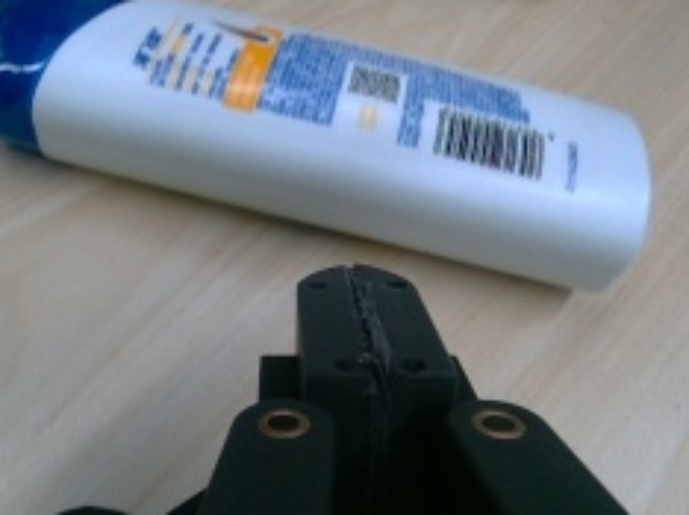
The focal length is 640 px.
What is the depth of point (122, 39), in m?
0.154
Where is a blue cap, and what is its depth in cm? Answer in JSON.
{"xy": [39, 10], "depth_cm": 15.8}
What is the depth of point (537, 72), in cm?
21.9
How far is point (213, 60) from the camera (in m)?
0.155
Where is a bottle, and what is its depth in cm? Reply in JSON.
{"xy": [213, 104], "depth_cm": 15.0}
